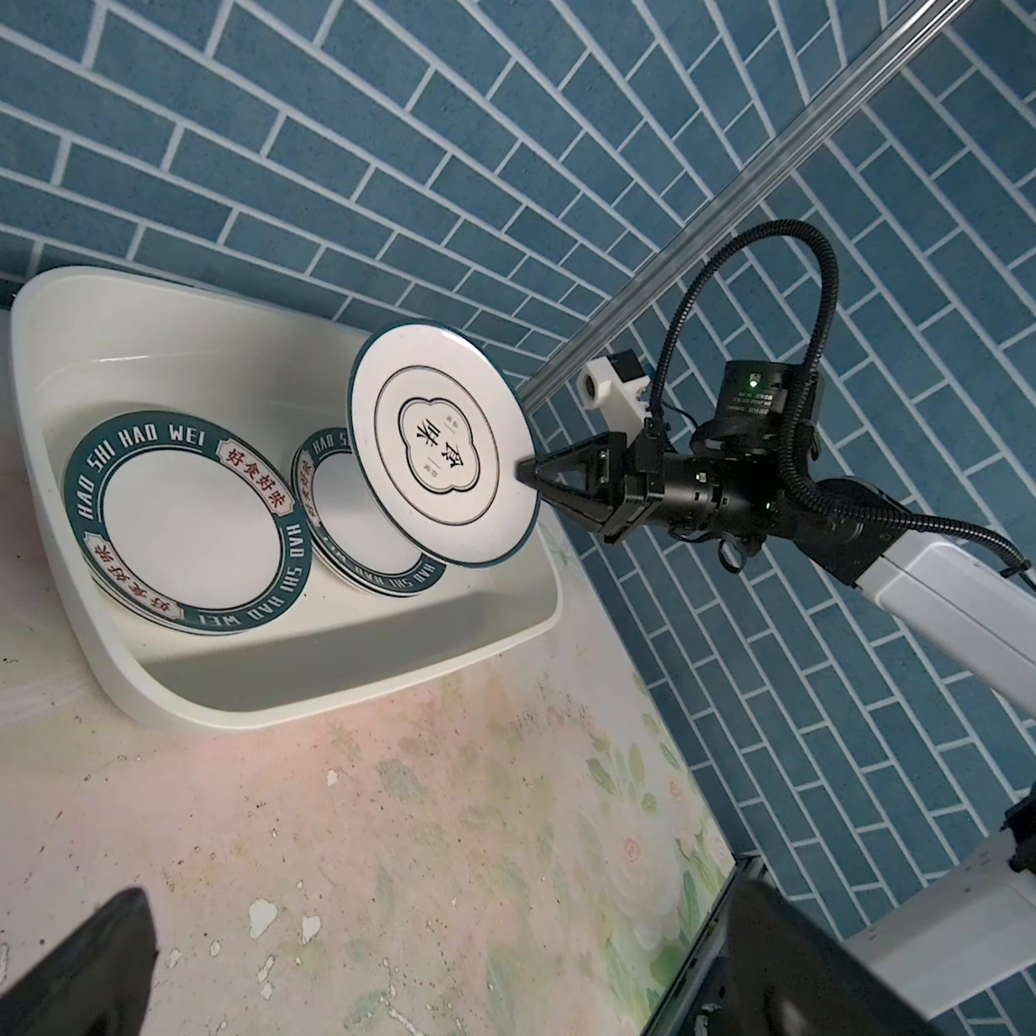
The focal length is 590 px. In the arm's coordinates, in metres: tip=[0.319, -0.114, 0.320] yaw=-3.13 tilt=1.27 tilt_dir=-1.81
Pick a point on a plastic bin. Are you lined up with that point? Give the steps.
Plastic bin: at (348, 669)
Going straight down, the gripper lands at: (33, 1026)
Offset right in the picture: about 0.143 m
Offset up in the picture: about 0.232 m
Picture right, in the arm's axes = (cos(yaw), sin(yaw)) = (cos(-3.13), sin(-3.13)) = (-1.000, -0.012)
Picture up, in the arm's axes = (-sin(yaw), cos(yaw)) = (0.012, -1.000)
Move = offset right * picture right + offset up * picture up = 0.143 * (-1.000, -0.012) + 0.232 * (0.012, -1.000) = (-0.140, -0.234) m
Target = tip + move = (0.319, -0.114) + (-0.140, -0.234) = (0.179, -0.348) m
Distance to move = sqrt((-0.140)^2 + (-0.234)^2) = 0.273 m
Lined up (within 0.02 m)? 0.273 >= 0.02, so no
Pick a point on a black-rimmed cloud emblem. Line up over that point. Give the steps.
Black-rimmed cloud emblem: at (444, 458)
Going straight down, the gripper lands at: (33, 1026)
Offset right in the picture: about 0.110 m
Offset up in the picture: about 0.306 m
Picture right, in the arm's axes = (cos(yaw), sin(yaw)) = (cos(-3.13), sin(-3.13)) = (-1.000, -0.012)
Picture up, in the arm's axes = (-sin(yaw), cos(yaw)) = (0.012, -1.000)
Move = offset right * picture right + offset up * picture up = 0.110 * (-1.000, -0.012) + 0.306 * (0.012, -1.000) = (-0.106, -0.307) m
Target = tip + move = (0.319, -0.114) + (-0.106, -0.307) = (0.213, -0.421) m
Distance to move = sqrt((-0.106)^2 + (-0.307)^2) = 0.325 m
Already lined up (within 0.02 m)? 0.325 >= 0.02, so no
